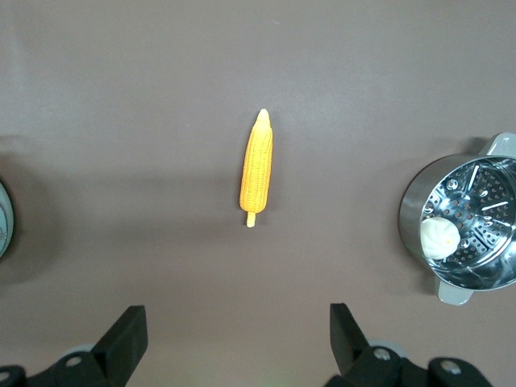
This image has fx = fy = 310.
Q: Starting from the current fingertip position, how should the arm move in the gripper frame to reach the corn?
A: It's 0.3 cm right, 2.4 cm up and 38.8 cm forward.
